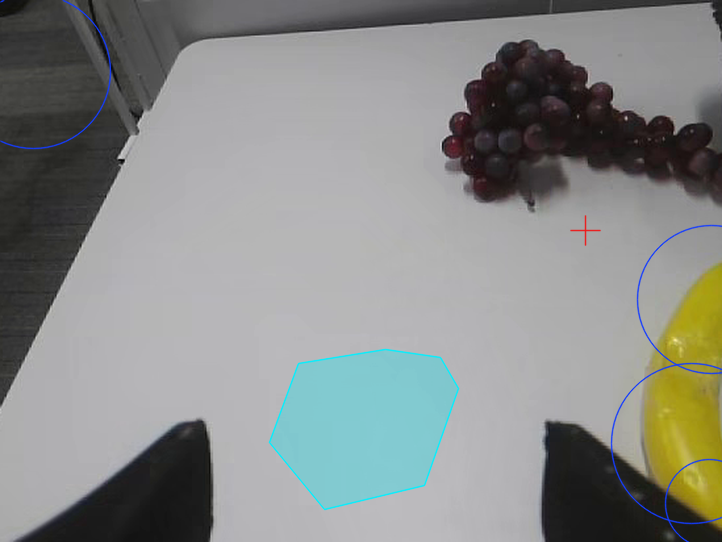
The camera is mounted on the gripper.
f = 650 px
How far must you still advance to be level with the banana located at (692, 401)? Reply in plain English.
Approximately 17.6 centimetres.
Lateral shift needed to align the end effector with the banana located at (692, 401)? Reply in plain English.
I'd say 15.7 centimetres right.
